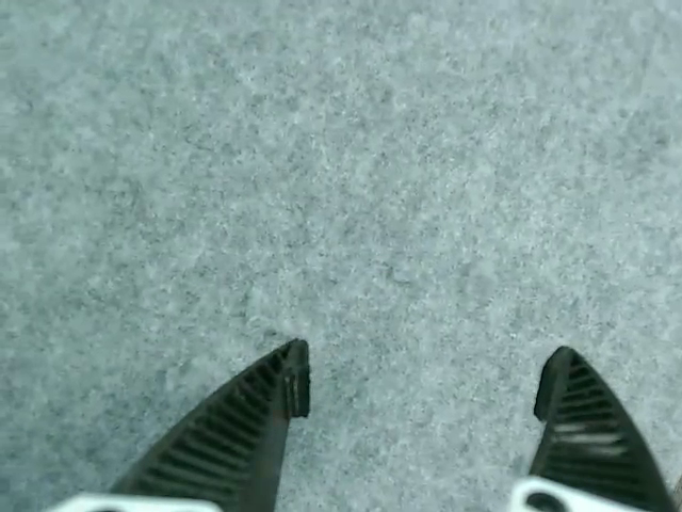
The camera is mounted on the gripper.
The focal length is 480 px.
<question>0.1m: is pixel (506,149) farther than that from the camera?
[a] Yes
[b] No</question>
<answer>a</answer>
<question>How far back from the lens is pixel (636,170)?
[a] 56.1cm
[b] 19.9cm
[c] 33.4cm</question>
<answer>b</answer>
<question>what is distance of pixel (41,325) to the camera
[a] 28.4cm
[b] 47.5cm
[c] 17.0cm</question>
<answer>c</answer>
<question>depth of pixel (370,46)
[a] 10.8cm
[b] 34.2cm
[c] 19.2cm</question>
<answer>c</answer>
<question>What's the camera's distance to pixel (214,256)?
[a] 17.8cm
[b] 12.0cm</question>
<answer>a</answer>
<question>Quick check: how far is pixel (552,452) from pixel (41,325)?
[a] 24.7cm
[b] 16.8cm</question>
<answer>b</answer>
